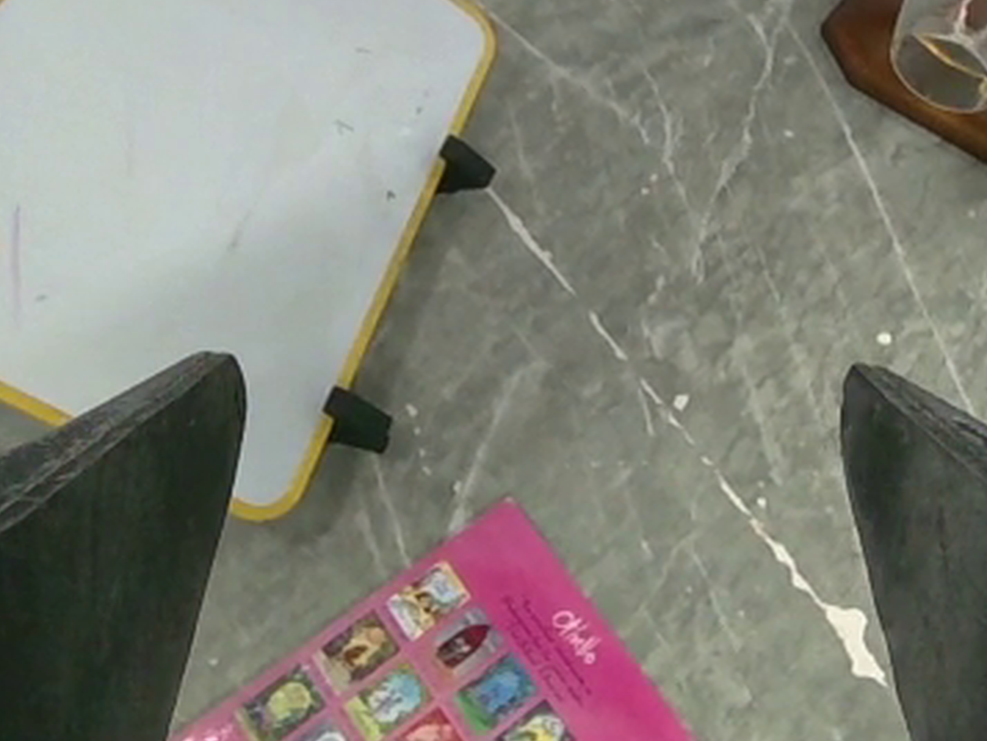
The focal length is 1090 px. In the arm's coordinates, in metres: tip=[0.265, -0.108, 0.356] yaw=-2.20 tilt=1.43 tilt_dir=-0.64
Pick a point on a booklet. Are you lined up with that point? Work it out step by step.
Booklet: pixel (463, 728)
Spot straight below the gripper: (514, 737)
Error right in the picture ≈ -0.021 m
Error up in the picture ≈ 0.003 m
Picture right, in the arm's axes = (cos(yaw), sin(yaw)) = (cos(-2.20), sin(-2.20)) = (-0.589, -0.808)
Picture up, in the arm's axes = (-sin(yaw), cos(yaw)) = (0.808, -0.589)
Move = error right * picture right + error up * picture up = -0.021 * (-0.589, -0.808) + 0.003 * (0.808, -0.589) = (0.015, 0.015) m
Goal = tip + move = (0.265, -0.108) + (0.015, 0.015) = (0.280, -0.093) m
Length of the move = sqrt(0.015^2 + 0.015^2) = 0.021 m
Lined up (within 0.02 m)? 0.021 >= 0.02, so no
